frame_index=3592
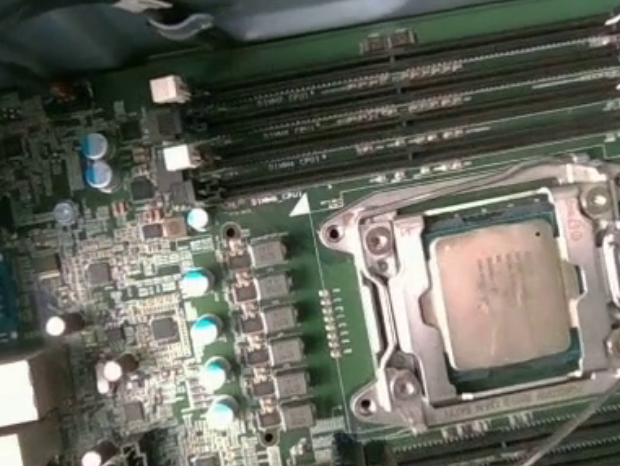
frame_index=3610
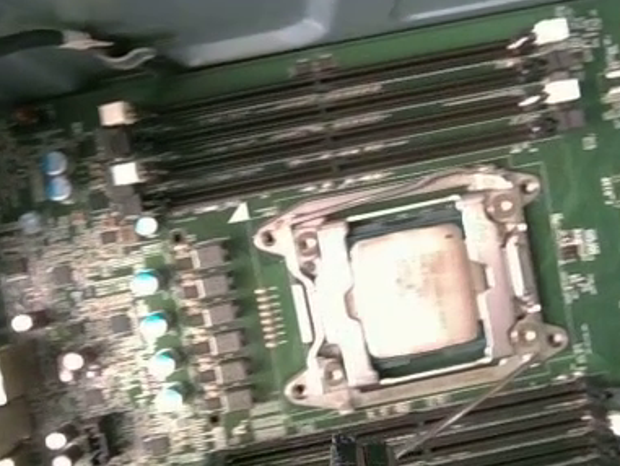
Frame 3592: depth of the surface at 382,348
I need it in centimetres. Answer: 20.4 cm
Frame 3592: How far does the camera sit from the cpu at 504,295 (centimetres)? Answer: 19.9 cm
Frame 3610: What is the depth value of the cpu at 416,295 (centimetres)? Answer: 22.6 cm
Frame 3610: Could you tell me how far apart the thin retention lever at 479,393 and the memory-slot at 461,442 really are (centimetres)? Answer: 1.9 cm
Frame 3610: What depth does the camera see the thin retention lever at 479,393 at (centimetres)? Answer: 23.2 cm
